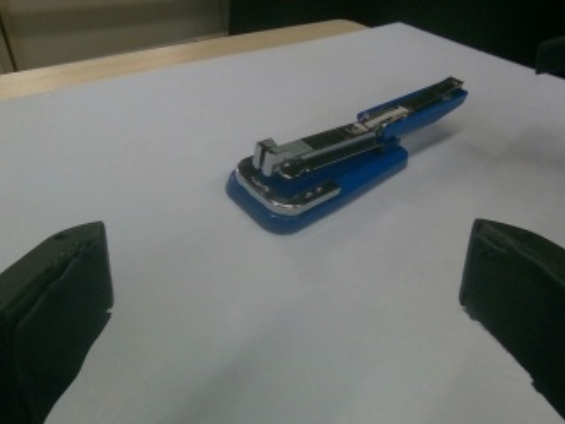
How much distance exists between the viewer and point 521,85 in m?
0.452

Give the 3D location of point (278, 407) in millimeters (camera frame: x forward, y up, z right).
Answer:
(147, -75, -2)

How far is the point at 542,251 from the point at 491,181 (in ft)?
0.784

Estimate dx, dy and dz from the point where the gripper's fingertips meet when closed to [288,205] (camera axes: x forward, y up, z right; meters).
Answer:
(0.098, 0.011, 0.004)

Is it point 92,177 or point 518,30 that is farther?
point 518,30

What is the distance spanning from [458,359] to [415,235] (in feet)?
0.253

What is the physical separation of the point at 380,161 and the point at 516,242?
0.194 metres

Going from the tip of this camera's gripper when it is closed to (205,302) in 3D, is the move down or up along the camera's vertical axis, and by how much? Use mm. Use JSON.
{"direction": "down", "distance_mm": 35}

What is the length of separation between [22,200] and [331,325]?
0.180m

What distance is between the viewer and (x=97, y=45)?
134.5 cm

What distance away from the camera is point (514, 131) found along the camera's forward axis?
362mm

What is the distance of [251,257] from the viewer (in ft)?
0.657

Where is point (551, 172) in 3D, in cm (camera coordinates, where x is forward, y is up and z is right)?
(31.7, 3.1, 20.9)

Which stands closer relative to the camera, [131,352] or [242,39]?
[131,352]

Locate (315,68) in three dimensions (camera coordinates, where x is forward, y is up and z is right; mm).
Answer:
(407, 151, 33)

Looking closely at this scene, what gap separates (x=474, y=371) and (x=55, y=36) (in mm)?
1503

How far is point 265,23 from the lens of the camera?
1.219 metres

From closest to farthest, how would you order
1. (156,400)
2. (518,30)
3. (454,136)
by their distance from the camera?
(156,400) < (454,136) < (518,30)

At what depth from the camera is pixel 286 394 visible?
0.151 metres

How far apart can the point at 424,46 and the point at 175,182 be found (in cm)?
41.9

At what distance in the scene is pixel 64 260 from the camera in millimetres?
70

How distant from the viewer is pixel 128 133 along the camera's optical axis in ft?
0.876

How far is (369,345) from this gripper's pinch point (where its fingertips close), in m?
0.089

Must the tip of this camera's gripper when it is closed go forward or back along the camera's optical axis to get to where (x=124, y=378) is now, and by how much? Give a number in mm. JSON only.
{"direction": "forward", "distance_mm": 29}

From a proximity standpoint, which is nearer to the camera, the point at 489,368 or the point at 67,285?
the point at 67,285

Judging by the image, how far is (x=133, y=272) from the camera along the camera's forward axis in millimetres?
180

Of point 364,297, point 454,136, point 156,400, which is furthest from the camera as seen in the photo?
point 454,136
